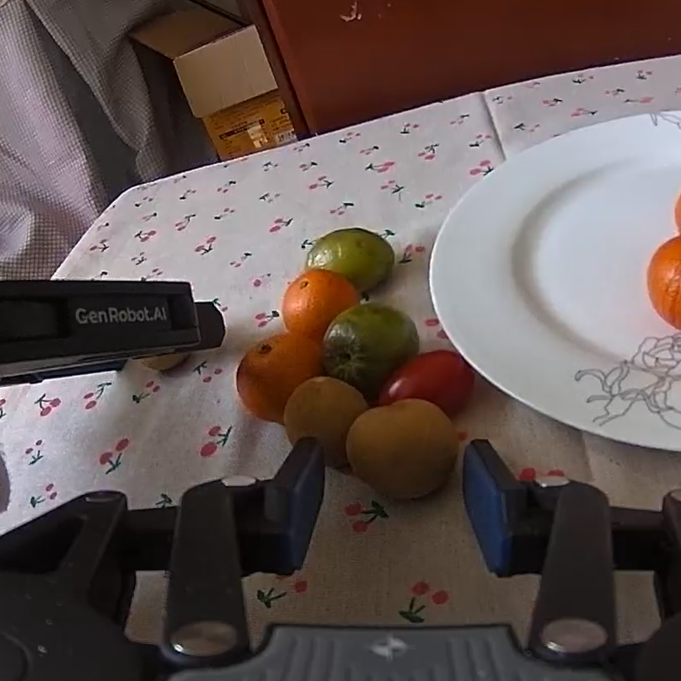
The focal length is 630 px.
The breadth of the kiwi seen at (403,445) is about 0.03 m.
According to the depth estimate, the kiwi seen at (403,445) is 0.16 m from the camera.
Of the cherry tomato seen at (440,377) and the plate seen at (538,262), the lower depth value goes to the cherry tomato.
